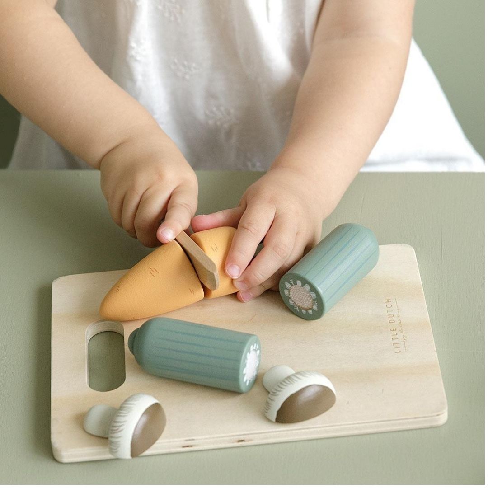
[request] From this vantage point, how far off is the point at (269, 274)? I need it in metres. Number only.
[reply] 0.599
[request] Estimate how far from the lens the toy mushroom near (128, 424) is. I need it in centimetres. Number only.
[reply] 51.9
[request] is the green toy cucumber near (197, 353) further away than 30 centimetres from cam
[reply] Yep.
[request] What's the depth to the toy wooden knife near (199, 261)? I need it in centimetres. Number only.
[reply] 57.8
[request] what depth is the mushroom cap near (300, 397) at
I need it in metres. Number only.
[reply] 0.530
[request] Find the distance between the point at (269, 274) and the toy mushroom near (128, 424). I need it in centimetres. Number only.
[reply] 13.0
